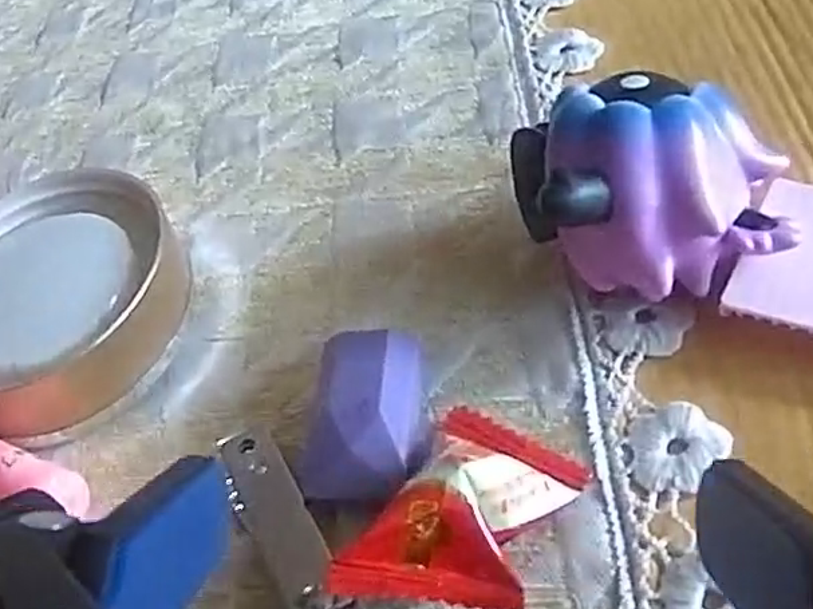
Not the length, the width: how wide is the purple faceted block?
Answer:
0.024 m
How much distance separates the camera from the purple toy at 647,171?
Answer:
0.188 m
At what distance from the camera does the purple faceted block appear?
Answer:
0.192 m
